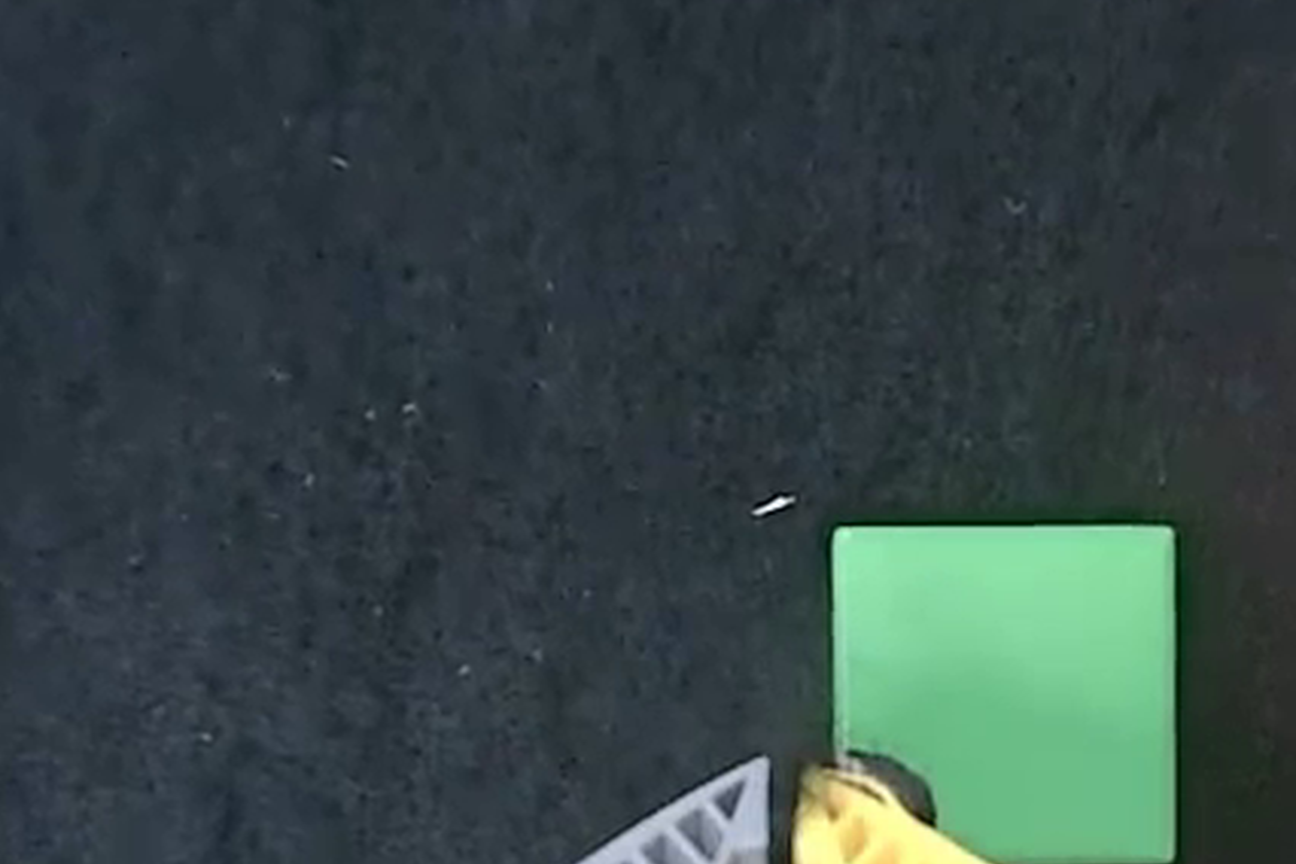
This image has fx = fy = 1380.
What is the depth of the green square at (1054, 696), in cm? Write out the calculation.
Physical size ≈ 3.5 cm
Edges: (835, 696), (1175, 696)
Apparent size = 1175 - 835 = 340 px
Distance from the camera = focal length × physical size / apparent size = 1380 × 3.5 / 340 = 14.2 cm
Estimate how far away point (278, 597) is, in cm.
15.1
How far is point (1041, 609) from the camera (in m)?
0.14
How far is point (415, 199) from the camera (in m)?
0.15
